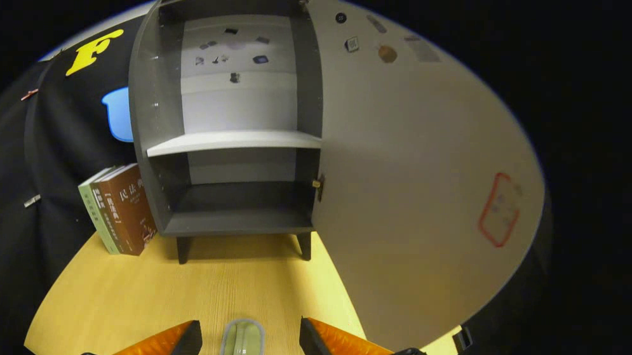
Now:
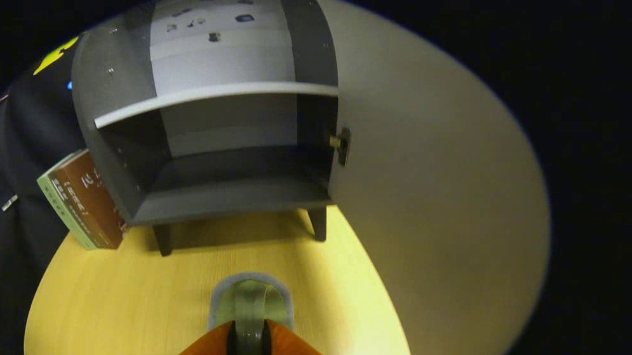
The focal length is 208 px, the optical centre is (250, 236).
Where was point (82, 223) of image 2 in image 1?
[112, 230]
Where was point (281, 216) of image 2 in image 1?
[276, 238]
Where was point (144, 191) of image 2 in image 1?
[172, 210]
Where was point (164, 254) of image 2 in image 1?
[181, 262]
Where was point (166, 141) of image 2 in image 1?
[188, 170]
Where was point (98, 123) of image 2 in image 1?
[149, 153]
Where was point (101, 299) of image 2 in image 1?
[121, 294]
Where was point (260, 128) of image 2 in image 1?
[267, 166]
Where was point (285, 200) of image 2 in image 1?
[280, 226]
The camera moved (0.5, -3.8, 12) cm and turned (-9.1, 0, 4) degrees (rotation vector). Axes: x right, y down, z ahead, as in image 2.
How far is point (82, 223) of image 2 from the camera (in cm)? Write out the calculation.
In image 1: (112, 230)
Lens distortion: too large to triangulate
Depth ≈ 39.2 cm
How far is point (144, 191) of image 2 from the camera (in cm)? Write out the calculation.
In image 1: (172, 210)
Lens distortion: too large to triangulate
Depth ≈ 39.6 cm
